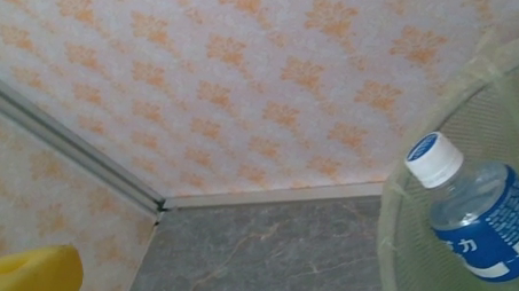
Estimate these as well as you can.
### Were the photo reflected across its horizontal midline, where would the blue-labelled bottle @ (487, 214) end up, left or right?
right

### Sorting the white cap @ (433, 159) and the blue-labelled bottle @ (487, 214) by pixel row counted from the top, largest first, which ends up first in the list: the blue-labelled bottle @ (487, 214) or the white cap @ (433, 159)?
the blue-labelled bottle

